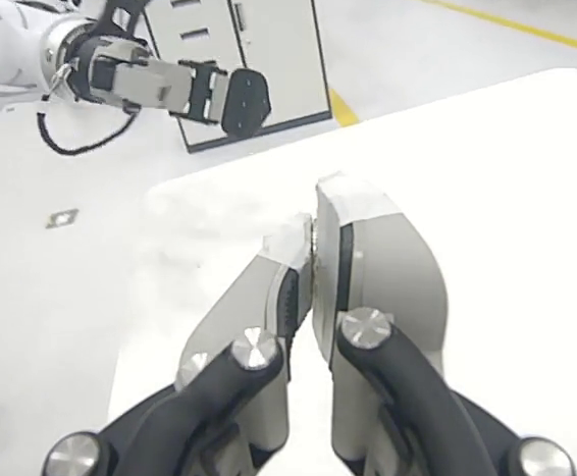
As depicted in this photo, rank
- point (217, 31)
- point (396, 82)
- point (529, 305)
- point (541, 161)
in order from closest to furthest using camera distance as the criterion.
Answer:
point (529, 305)
point (541, 161)
point (217, 31)
point (396, 82)

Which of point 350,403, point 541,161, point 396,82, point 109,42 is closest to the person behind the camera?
point 350,403

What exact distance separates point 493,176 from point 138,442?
46.1 cm

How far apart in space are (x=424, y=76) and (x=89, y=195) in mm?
1807

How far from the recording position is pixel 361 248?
100 millimetres

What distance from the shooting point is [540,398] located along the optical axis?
0.885 ft

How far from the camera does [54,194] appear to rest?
2.281 m

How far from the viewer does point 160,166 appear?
233.1cm

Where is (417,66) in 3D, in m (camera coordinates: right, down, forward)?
(0.758, -0.971, 2.717)

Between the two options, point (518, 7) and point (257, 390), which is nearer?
point (257, 390)

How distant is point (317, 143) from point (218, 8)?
1461 mm

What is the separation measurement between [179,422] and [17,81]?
0.438m

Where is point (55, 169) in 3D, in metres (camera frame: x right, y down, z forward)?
(-1.193, -0.354, 2.520)

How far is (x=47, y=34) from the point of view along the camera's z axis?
0.403 m

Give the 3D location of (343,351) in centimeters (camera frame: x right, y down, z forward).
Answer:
(1.1, 2.0, 8.8)

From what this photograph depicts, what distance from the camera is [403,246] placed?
0.100 m

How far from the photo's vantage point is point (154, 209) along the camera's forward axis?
0.568 meters

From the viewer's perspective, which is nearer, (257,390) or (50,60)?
(257,390)

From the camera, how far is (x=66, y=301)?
1615 mm

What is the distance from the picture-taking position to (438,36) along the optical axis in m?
3.140

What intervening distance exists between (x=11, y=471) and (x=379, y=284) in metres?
1.311

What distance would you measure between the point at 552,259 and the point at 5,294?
177.9 centimetres
